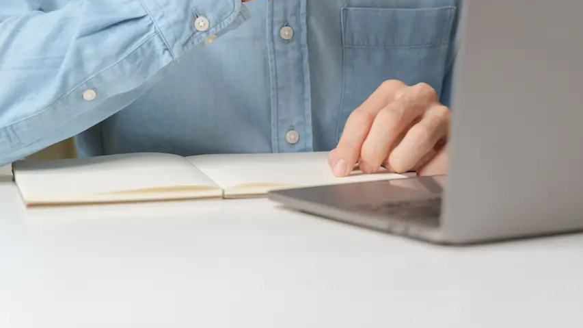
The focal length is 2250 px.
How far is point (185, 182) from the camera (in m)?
2.022
